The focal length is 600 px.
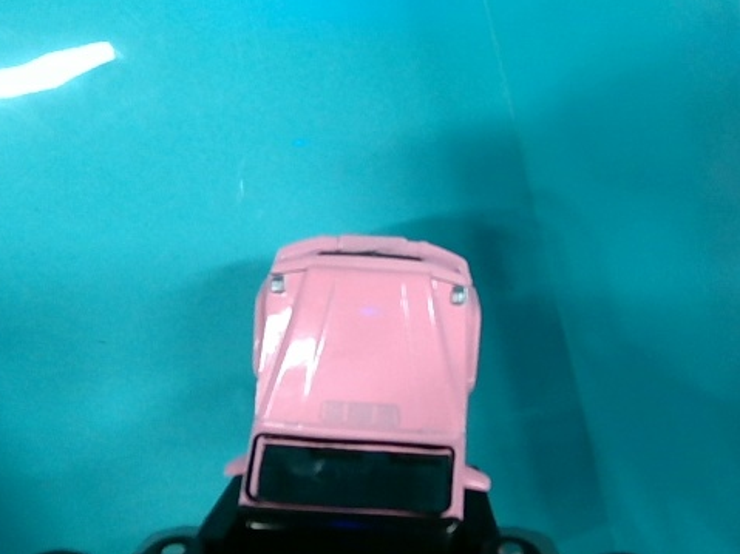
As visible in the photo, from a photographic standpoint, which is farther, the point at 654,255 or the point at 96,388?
the point at 96,388

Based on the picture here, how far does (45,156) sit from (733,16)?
0.170 m

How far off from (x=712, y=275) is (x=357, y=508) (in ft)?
0.265

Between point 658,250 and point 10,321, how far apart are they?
0.181m

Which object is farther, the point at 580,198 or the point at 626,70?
the point at 580,198

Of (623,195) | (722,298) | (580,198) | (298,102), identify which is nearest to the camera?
(722,298)

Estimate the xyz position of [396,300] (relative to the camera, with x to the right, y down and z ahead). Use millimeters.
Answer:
(6, 5, 124)

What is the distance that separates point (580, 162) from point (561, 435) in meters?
0.106

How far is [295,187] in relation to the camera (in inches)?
7.10

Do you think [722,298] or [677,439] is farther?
[677,439]

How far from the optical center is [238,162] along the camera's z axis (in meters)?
0.177

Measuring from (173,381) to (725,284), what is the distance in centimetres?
15.7

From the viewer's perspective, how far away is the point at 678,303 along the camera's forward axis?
0.410 feet

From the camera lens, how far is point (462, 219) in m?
0.186

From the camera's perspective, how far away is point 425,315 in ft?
0.408

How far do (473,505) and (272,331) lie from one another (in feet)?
0.197

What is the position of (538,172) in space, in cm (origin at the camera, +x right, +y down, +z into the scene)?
(4.9, -3.1, 17.2)

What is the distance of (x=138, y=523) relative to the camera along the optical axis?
0.204 metres

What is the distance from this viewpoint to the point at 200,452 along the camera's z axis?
7.85 inches

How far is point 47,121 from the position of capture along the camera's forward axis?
171 mm

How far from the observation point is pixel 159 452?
0.198 metres

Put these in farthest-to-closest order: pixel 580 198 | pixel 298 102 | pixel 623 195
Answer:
pixel 298 102
pixel 580 198
pixel 623 195

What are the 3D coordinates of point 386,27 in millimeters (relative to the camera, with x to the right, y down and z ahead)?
(5, -71, 171)
